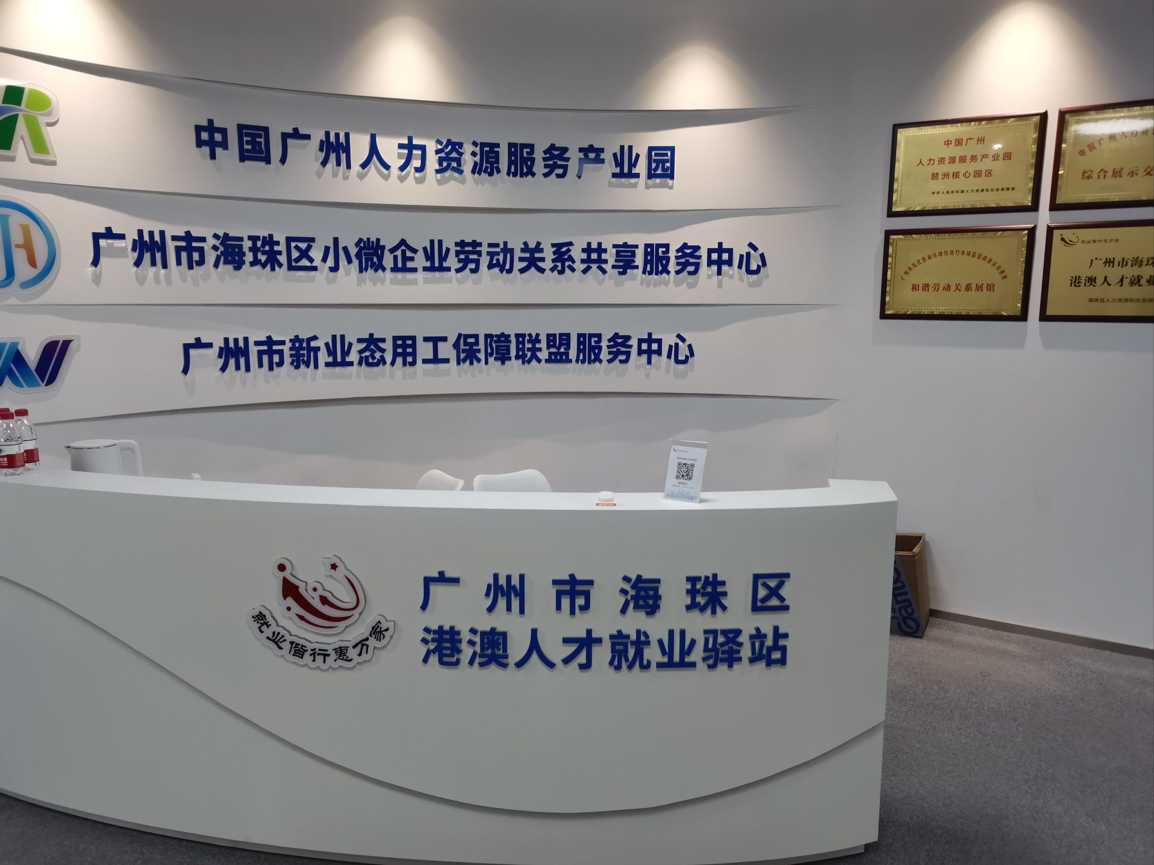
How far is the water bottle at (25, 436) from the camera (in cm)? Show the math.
Edges: (19, 408), (35, 470)
Physical size ≈ 18.2 cm
Size in the image = √((35 − 19)² + (470 − 408)²) = 64 px
Focal length ≈ 900 px
Depth = focal length × physical size / size in the image = 900 × 18.2 / 64 = 255.9 cm
